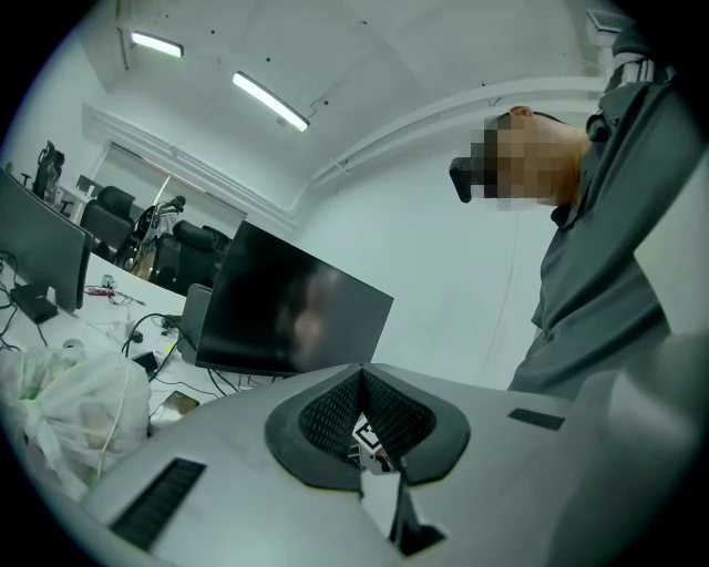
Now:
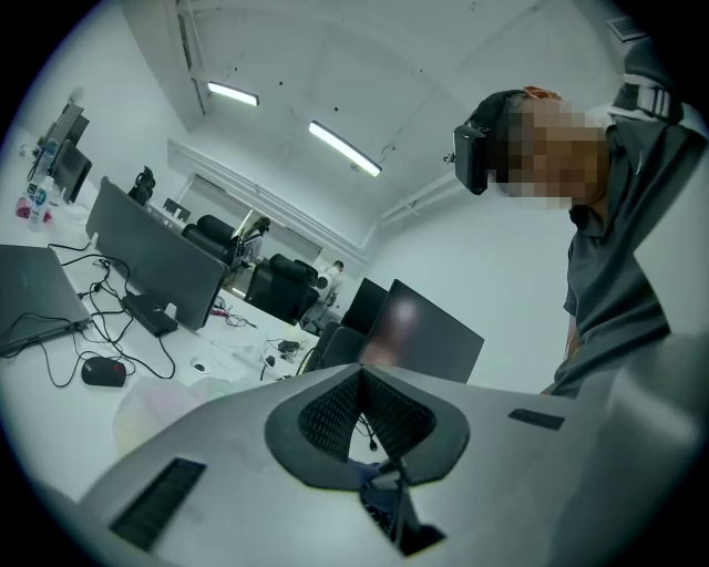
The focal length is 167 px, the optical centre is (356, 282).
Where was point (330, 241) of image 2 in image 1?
[256, 206]
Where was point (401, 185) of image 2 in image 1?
[333, 143]
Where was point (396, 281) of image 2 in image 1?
[241, 223]
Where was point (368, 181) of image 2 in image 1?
[295, 137]
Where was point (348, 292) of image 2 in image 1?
hidden
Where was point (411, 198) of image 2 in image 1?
[342, 156]
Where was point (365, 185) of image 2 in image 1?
[292, 142]
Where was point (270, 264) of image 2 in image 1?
[175, 232]
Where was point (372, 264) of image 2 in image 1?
[303, 229]
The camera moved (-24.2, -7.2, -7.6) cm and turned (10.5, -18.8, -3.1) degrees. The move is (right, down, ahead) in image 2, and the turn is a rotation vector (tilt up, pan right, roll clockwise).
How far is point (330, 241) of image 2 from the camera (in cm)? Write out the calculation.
Match in image 1: (256, 206)
Lens distortion: too large to triangulate
Estimated depth ≈ 319.6 cm
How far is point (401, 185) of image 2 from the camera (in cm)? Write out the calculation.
Match in image 1: (333, 143)
Lens distortion: too large to triangulate
Estimated depth ≈ 254.5 cm
